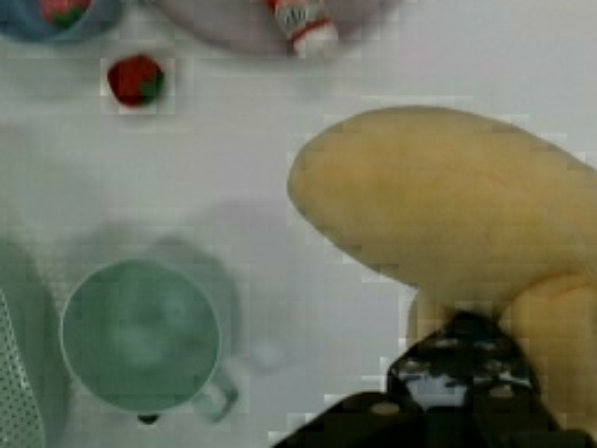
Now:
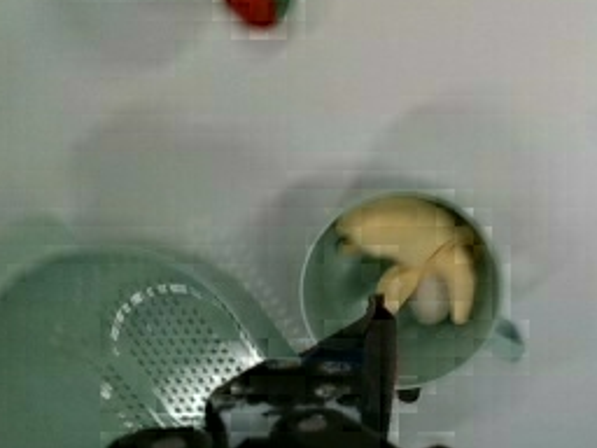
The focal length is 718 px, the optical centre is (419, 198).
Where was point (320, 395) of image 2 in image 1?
on the gripper
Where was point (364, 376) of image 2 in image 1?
on the gripper
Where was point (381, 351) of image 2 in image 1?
on the gripper
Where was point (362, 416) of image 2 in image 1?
on the gripper
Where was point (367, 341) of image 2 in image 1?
on the gripper
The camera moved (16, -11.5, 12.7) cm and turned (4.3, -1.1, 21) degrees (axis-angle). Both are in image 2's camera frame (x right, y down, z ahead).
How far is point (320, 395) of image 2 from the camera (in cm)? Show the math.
Same point in image 1: it moves with the camera, so can't triangulate
Estimated depth ≈ 11.5 cm
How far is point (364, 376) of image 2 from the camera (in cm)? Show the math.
Same point in image 1: it moves with the camera, so can't triangulate
Estimated depth ≈ 11.9 cm
